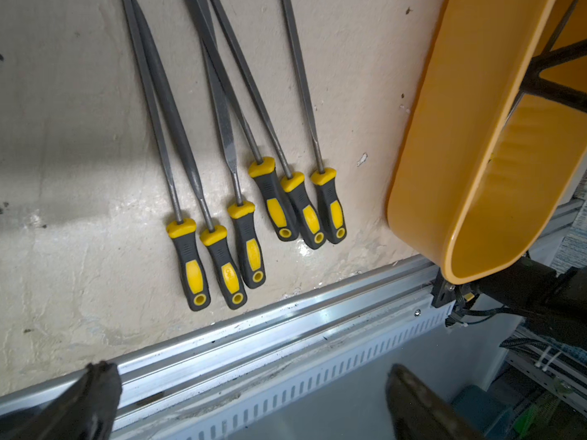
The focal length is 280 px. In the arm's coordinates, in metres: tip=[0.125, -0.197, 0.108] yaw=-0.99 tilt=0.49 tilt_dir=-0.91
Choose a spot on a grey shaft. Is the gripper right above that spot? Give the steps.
Grey shaft: pixel (155, 125)
Where the gripper would land: (185, 257)
Error right in the picture ≈ -0.005 m
Error up in the picture ≈ 0.068 m
Picture right, in the arm's axes = (cos(yaw), sin(yaw)) = (cos(-0.99), sin(-0.99)) = (0.549, -0.836)
Picture up, in the arm's axes = (-sin(yaw), cos(yaw)) = (0.836, 0.549)
Move = error right * picture right + error up * picture up = -0.005 * (0.549, -0.836) + 0.068 * (0.836, 0.549) = (0.054, 0.042) m
New position = tip + move = (0.125, -0.197) + (0.054, 0.042) = (0.179, -0.155) m
Length of the move = sqrt(0.054^2 + 0.042^2) = 0.068 m
Lined up (within 0.02 m)? 0.068 >= 0.02, so no
